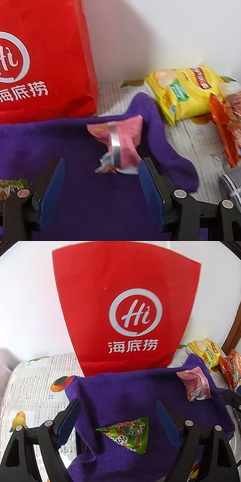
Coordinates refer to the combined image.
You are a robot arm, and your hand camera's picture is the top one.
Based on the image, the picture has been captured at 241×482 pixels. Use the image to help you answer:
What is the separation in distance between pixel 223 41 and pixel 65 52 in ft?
1.219

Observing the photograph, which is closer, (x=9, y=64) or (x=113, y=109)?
(x=9, y=64)

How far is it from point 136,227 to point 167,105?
192 millimetres

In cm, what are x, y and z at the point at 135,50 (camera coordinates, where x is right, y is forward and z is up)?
(3.4, 33.1, 14.5)

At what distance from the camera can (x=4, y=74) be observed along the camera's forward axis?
0.194m

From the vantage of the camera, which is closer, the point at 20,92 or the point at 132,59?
the point at 20,92

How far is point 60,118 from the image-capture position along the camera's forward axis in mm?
280

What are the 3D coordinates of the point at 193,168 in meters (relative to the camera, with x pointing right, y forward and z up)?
(0.091, 0.189, -0.059)

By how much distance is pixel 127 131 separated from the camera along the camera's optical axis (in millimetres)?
217

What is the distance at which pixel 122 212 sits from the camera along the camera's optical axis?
0.199 m

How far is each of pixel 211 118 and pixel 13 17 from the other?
0.362 m

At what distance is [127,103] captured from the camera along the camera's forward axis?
13.10 inches

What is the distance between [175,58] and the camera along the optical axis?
14.04 inches

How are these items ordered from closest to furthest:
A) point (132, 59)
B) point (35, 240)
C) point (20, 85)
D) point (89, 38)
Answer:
point (35, 240) < point (20, 85) < point (89, 38) < point (132, 59)

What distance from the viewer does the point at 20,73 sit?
0.200 meters

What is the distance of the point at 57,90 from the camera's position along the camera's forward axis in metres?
0.235

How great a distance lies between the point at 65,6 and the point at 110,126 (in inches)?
6.42

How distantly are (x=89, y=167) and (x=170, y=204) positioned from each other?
184 mm

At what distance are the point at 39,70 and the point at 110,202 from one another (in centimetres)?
20.4

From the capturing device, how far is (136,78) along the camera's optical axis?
1.250ft

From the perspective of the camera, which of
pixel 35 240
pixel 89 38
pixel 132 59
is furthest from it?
pixel 132 59

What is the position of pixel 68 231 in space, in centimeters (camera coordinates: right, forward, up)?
(-6.4, 17.9, -14.6)

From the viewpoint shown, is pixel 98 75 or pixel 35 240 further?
pixel 98 75
